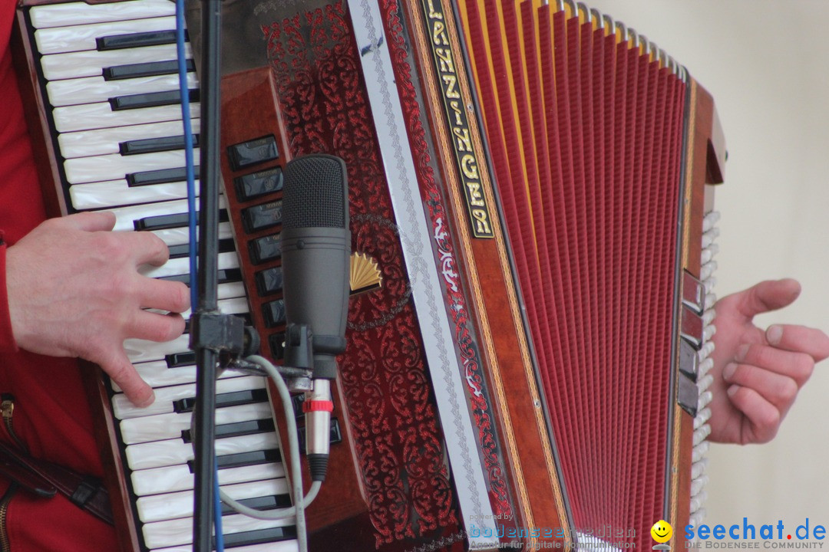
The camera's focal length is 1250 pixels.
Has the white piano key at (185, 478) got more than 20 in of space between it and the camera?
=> yes
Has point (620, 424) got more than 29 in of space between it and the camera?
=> yes
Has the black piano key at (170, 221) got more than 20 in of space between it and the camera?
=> yes
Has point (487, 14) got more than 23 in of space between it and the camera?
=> yes
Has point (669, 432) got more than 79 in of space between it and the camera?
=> no
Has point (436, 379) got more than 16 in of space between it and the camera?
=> yes
